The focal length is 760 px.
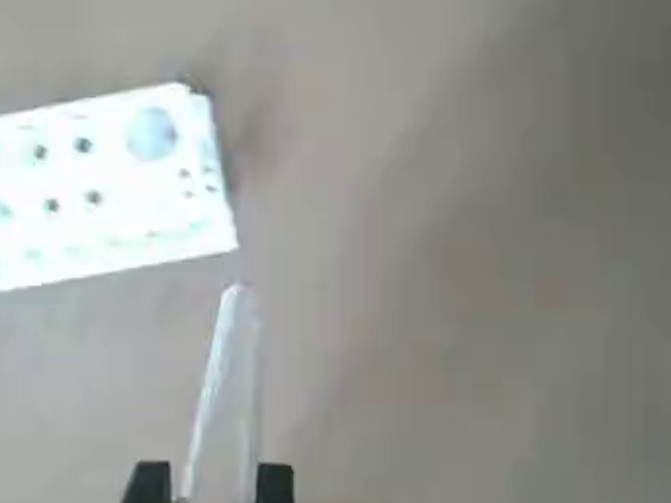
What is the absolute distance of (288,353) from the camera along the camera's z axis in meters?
0.501

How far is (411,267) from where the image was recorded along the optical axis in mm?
495

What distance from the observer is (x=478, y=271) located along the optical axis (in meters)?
0.496

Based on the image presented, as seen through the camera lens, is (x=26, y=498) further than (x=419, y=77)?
Yes

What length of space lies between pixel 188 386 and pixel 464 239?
8.07 inches

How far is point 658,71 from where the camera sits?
1.578ft

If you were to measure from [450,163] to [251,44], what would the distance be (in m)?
0.145

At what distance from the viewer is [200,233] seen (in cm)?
48.3

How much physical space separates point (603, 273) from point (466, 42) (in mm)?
169

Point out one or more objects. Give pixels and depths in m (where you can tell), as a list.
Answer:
- white perforated plastic rack (20, 192): 0.388 m
- clear tapered tube (218, 425)

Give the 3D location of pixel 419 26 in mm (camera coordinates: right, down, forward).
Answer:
(50, -138, 473)

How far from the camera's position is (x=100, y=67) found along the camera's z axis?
471mm

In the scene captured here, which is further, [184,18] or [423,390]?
[423,390]

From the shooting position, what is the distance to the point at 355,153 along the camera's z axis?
1.586ft

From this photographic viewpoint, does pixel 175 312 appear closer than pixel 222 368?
No

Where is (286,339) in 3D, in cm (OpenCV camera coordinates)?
(-3.3, 5.8, 50.0)

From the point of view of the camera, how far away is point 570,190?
49.0cm

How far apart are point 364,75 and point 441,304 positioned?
153mm
